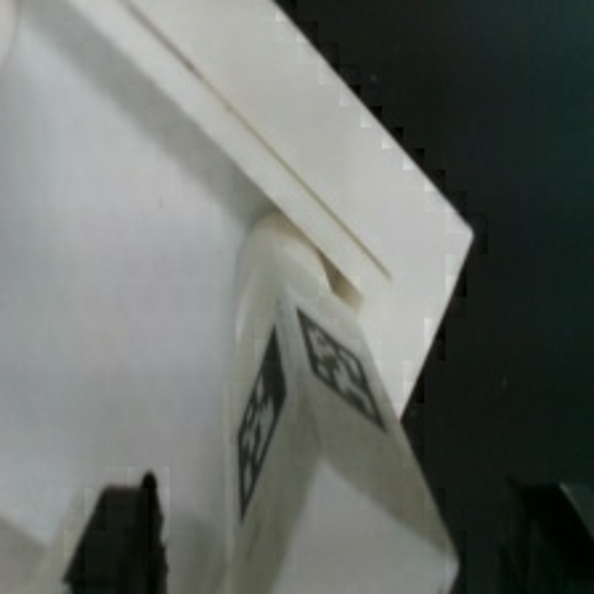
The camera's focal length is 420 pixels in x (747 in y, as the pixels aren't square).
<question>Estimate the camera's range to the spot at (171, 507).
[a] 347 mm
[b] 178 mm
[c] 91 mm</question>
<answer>[b]</answer>
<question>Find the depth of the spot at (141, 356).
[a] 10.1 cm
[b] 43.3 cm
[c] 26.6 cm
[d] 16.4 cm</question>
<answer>[d]</answer>
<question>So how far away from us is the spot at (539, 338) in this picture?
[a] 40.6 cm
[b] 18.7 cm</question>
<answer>[b]</answer>
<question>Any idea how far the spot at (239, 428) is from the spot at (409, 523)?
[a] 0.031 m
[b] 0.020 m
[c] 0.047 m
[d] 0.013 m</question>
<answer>[c]</answer>
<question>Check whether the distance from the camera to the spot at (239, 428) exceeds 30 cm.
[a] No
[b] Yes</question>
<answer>[a]</answer>
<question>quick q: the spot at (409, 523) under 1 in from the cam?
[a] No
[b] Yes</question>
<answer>[a]</answer>
